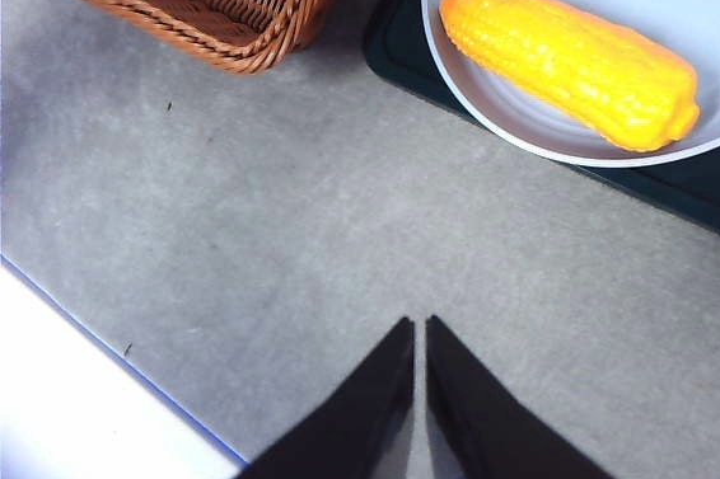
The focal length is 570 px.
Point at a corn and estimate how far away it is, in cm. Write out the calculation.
Pixel: (608, 76)
Edge pixels: (544, 101), (595, 15)
Apparent span = √((595 - 544)² + (101 - 15)²) = 100 px
True span ≈ 4.6 cm
Distance = focal length · true span / apparent span = 570 · 4.6 / 100 = 26.2 cm
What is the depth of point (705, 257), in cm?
26.6
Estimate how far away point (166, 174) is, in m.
0.374
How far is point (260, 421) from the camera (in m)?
0.324
